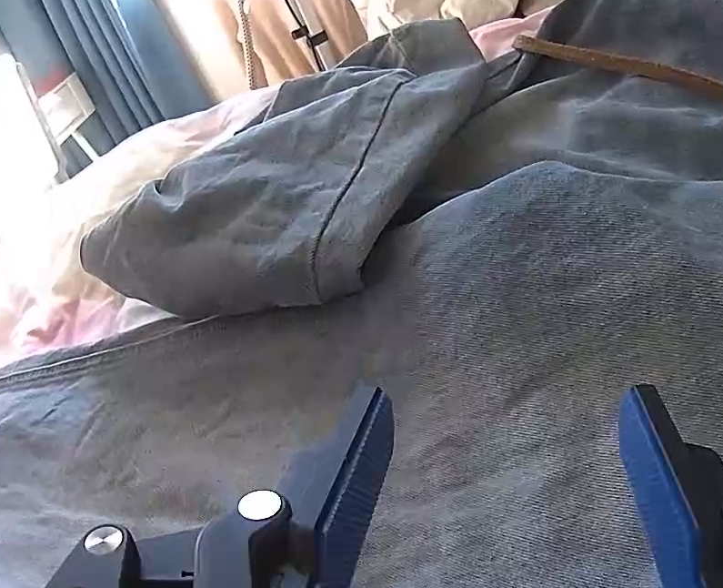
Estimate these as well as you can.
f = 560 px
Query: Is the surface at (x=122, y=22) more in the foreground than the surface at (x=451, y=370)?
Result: Nope.
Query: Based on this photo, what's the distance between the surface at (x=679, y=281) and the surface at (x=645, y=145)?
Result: Roughly 133 mm.
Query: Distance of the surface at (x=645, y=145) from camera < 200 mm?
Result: Nope.
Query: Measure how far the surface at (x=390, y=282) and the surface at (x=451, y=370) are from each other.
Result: Roughly 57 mm.
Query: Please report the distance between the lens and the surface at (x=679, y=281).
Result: Roughly 164 mm.
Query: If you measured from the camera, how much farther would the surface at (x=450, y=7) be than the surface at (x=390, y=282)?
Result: Roughly 598 mm.
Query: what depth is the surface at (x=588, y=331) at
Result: Roughly 187 mm.
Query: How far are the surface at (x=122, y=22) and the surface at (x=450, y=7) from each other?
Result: Roughly 1150 mm.
